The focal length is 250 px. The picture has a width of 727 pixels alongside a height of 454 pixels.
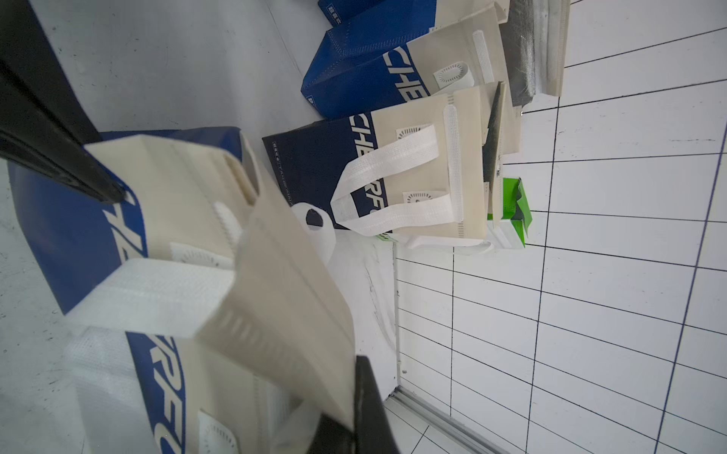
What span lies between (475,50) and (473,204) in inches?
6.18

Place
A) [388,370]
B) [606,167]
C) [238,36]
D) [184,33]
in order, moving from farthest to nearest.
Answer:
1. [388,370]
2. [606,167]
3. [238,36]
4. [184,33]

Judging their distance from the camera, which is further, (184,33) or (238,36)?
(238,36)

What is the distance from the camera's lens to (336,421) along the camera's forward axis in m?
0.064

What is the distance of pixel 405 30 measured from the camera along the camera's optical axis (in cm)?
29.8

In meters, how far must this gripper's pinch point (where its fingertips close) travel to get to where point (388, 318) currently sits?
0.576

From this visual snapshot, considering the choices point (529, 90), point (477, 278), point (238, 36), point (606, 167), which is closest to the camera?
point (238, 36)

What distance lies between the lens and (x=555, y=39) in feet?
0.959

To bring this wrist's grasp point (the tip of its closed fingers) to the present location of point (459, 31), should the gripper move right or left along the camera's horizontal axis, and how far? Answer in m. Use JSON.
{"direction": "right", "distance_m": 0.103}

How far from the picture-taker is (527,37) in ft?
1.007

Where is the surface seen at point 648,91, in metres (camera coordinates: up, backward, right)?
(0.169, -0.339, 0.395)

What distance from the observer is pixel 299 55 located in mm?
384

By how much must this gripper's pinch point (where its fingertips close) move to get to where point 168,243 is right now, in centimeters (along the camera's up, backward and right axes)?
(4.4, -1.7, -8.2)

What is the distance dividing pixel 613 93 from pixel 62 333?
0.706m

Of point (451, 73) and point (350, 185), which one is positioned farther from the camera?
point (451, 73)

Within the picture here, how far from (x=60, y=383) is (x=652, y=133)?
73.4 cm

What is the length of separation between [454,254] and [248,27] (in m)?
0.522

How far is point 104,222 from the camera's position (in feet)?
0.423

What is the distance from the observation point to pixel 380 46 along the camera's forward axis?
1.058ft

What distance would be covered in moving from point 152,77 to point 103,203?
0.217 meters

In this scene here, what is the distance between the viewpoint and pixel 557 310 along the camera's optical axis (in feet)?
1.486

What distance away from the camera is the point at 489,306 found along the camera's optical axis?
20.96 inches

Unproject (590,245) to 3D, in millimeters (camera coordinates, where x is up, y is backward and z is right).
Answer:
(-28, -406, 381)

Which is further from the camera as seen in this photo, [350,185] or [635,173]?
[635,173]

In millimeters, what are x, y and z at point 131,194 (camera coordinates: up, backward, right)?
(13, -111, -97)

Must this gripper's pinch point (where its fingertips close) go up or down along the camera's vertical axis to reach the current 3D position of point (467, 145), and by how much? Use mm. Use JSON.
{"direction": "up", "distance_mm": 110}

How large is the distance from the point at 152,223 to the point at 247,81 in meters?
0.287
